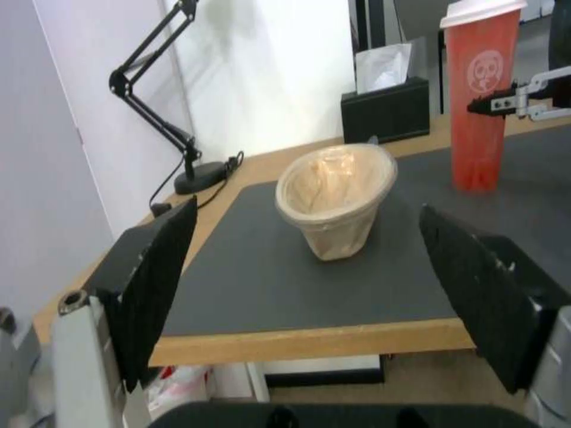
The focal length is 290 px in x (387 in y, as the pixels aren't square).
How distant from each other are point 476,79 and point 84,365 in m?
0.452

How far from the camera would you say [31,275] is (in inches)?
32.95

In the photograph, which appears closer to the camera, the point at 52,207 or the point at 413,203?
the point at 413,203

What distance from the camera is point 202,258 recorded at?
1.512 feet

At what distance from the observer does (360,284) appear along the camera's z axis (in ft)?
1.072

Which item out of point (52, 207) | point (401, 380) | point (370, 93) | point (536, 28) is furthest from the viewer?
point (536, 28)

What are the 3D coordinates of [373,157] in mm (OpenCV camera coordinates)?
(124, -62, 405)

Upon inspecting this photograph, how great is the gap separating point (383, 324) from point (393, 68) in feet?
1.835

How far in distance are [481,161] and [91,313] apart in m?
0.466

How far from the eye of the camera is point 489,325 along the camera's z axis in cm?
8.9

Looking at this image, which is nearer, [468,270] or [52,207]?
[468,270]

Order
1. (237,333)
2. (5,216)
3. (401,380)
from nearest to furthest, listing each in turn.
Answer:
(237,333) → (5,216) → (401,380)

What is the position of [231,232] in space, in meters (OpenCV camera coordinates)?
(-0.094, 0.022, 0.508)

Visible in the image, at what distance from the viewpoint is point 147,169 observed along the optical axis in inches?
39.82

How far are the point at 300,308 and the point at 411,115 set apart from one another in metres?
0.503

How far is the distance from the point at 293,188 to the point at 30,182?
34.94 inches

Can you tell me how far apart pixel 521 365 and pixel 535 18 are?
124.75 inches

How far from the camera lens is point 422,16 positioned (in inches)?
68.15

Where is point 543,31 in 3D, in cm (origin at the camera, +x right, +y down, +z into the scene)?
(204.4, -110.3, 228.0)

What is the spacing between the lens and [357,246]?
1.168 feet

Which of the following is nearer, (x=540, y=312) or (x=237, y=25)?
(x=540, y=312)

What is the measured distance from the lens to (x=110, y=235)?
1.100 meters

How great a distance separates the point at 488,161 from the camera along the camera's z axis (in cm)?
39.8
